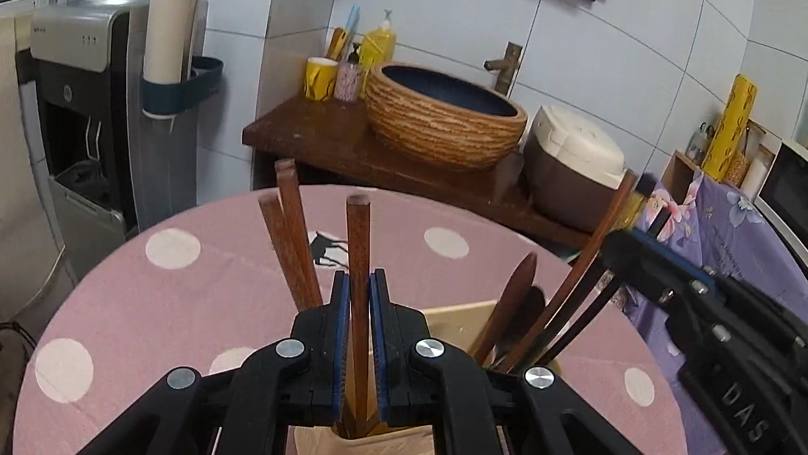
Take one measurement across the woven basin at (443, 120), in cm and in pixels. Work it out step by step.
Actual size ≈ 33.7 cm
Edge pixels: (365, 93), (516, 145)
Size in pixels = sqrt((516 - 365)^2 + (145 - 93)^2) = 160 px
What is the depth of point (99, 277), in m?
0.306
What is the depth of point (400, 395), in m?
0.066
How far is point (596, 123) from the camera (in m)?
0.939
